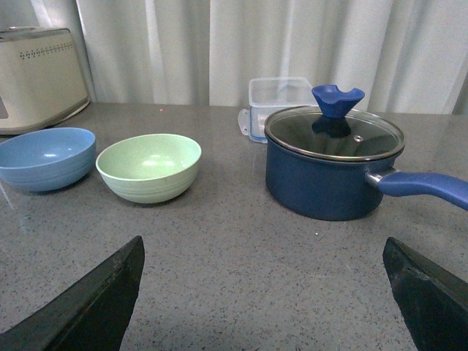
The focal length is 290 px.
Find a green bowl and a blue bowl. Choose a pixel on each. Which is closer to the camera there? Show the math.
Green bowl: pixel (150, 168), depth: about 42.9 cm
Blue bowl: pixel (63, 164), depth: about 36.7 cm
Depths: 36.7 < 42.9
Answer: blue bowl
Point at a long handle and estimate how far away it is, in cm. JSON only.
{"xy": [393, 183], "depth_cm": 27.8}
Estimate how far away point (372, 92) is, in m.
0.72
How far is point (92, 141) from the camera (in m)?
0.41
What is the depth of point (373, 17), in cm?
60.4
